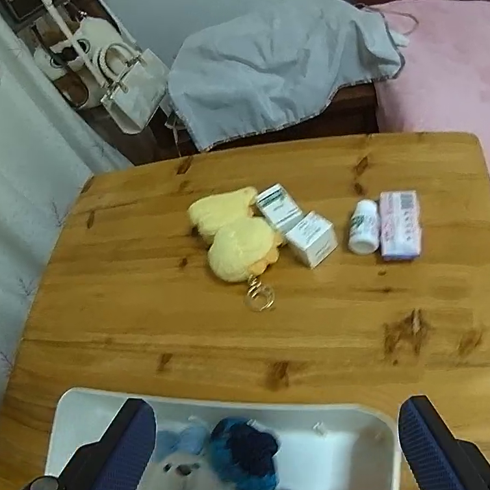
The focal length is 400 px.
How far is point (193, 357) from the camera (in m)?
0.425
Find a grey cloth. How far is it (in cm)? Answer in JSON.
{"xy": [279, 53], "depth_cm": 80.3}
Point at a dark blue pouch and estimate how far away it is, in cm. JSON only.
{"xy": [244, 453], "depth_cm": 31.1}
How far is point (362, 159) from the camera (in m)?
0.493
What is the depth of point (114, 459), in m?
0.087
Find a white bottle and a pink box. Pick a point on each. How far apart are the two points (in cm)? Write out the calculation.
White bottle: at (364, 227), depth ≈ 40.6 cm
Pink box: at (401, 225), depth ≈ 40.2 cm
Gap in the image plane ≈ 3.9 cm
Depth gap = 40.6 - 40.2 = 0.4 cm
Distance = √(gap in the image plane² + depth gap²) = √(3.9² + 0.4²) = 3.9 cm
